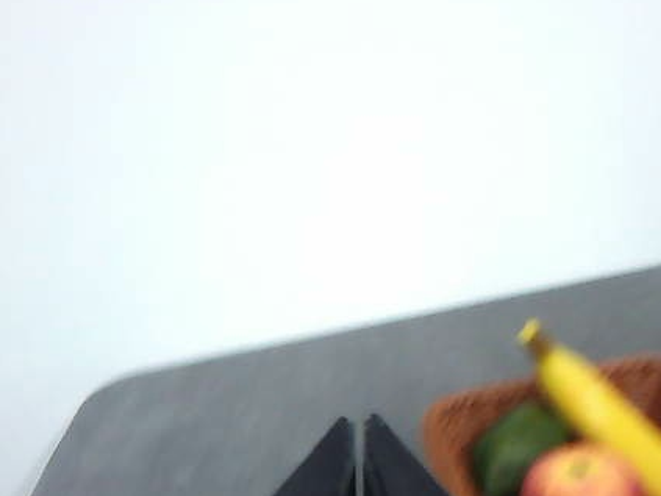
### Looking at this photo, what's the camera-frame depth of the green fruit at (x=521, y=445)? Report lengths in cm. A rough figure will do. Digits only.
43

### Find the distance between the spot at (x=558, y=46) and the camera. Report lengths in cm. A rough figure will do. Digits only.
69

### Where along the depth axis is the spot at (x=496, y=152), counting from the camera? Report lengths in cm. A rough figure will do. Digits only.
72

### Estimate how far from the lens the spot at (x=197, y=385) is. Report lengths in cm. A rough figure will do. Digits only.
73

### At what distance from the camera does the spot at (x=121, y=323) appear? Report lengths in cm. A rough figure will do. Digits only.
75

